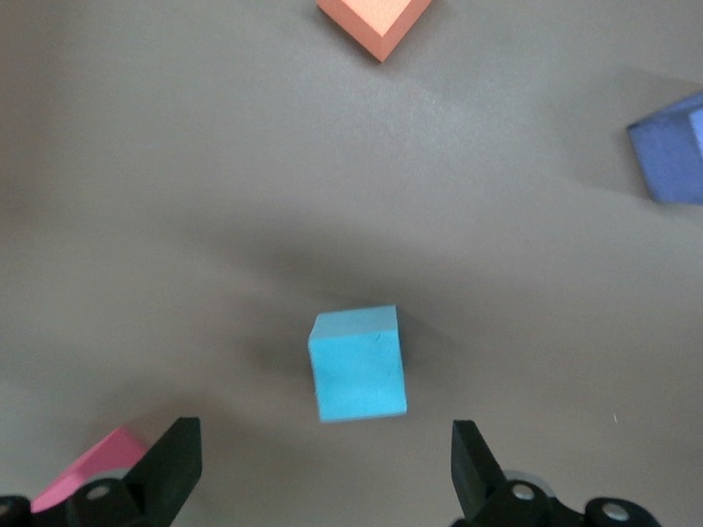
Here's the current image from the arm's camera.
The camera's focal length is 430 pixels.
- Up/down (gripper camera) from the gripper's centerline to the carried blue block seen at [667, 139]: Up
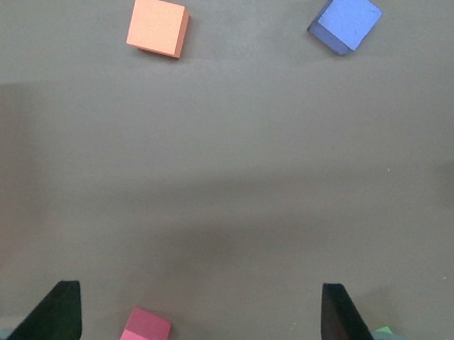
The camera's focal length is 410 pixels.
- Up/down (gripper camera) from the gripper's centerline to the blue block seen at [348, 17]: Up
